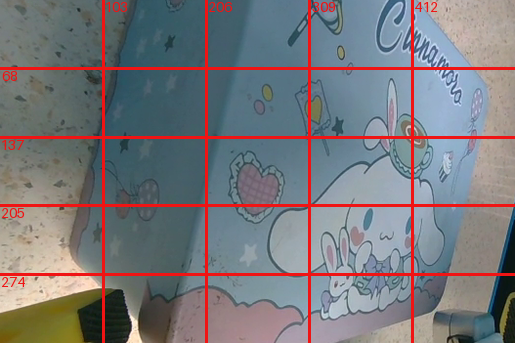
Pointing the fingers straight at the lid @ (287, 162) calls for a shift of 0.7 centimeters left and 2.7 centimeters up.
